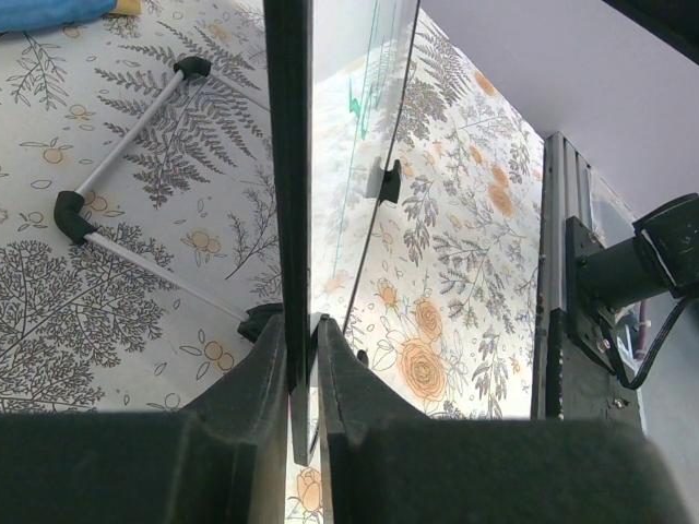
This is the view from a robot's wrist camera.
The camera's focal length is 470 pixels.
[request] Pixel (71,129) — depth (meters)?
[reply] Roughly 0.223m
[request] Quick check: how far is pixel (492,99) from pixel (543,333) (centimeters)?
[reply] Roughly 33.4cm
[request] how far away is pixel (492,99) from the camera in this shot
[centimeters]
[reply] Roughly 62.4cm
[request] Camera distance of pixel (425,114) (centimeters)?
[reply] Roughly 48.3cm
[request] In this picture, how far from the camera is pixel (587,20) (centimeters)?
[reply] Roughly 63.7cm
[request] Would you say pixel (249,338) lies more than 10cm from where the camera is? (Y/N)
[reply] Y
